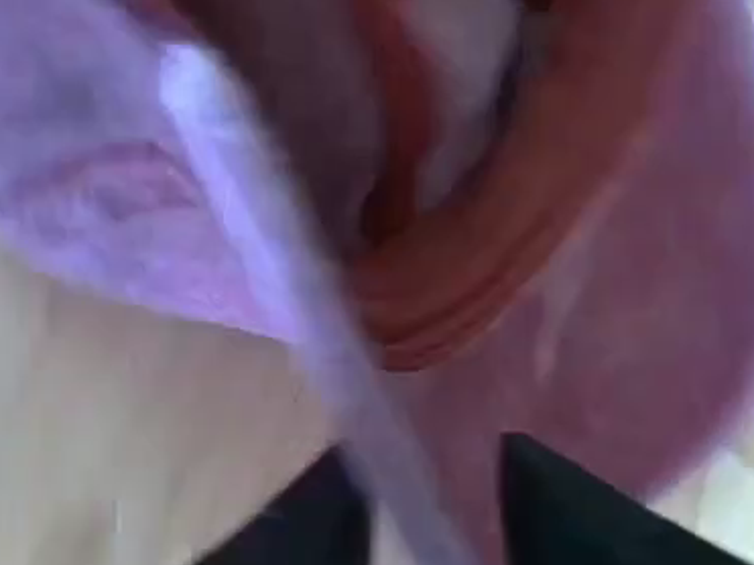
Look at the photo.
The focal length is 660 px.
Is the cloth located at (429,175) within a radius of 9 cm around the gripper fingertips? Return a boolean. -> true
